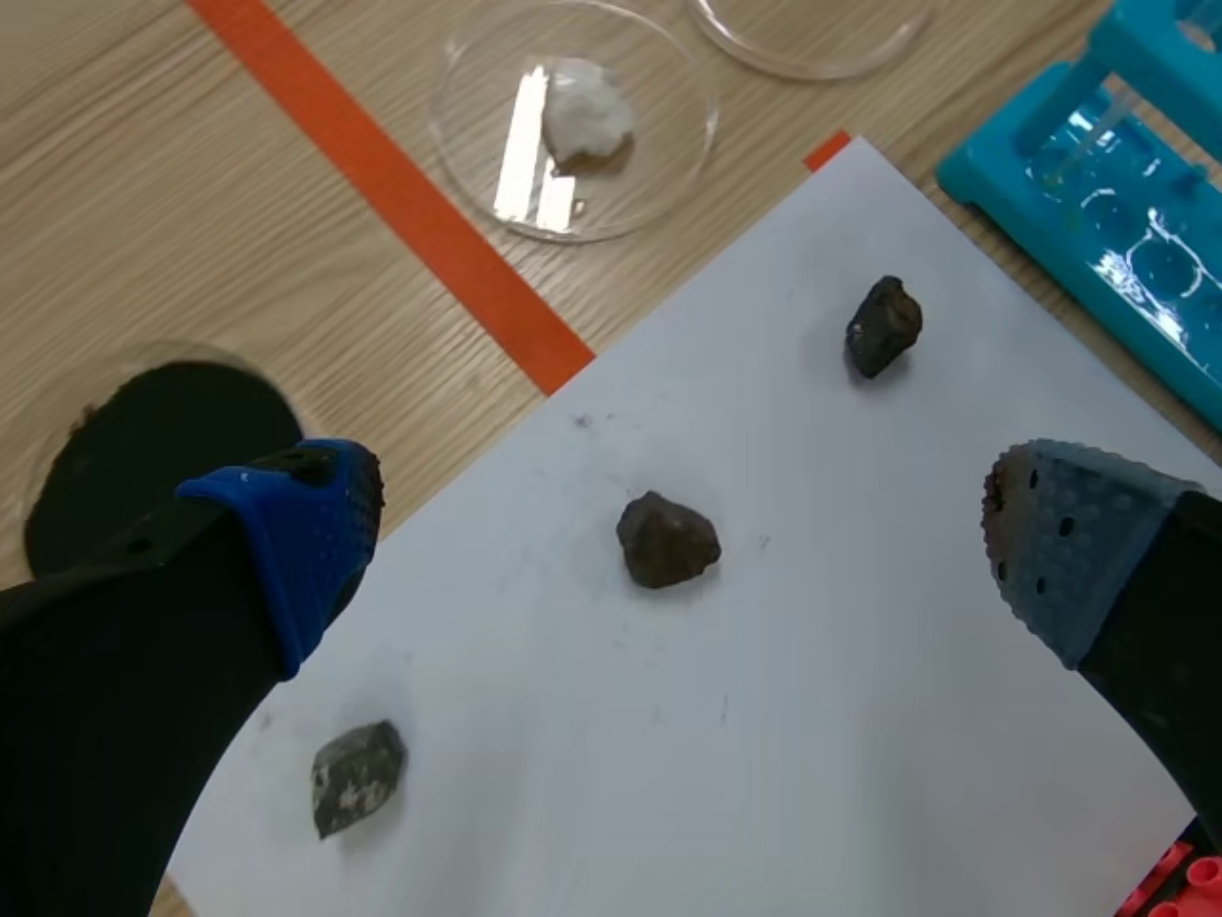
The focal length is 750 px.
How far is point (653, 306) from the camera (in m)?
0.232
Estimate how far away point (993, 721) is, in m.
0.209
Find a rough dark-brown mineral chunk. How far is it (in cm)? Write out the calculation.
Location: (669, 539)
Edges: (652, 491), (682, 581)
Size in pixels = √((682 − 652)² + (581 − 491)²) = 95 px
Physical size ≈ 2.6 cm
Depth = focal length × physical size / size in pixels = 750 × 2.6 / 95 = 20.5 cm
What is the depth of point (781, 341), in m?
0.231
